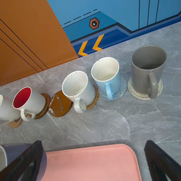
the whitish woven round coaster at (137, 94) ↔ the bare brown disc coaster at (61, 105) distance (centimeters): 28.6
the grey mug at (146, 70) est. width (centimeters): 7.6
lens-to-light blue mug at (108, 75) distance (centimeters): 34.9
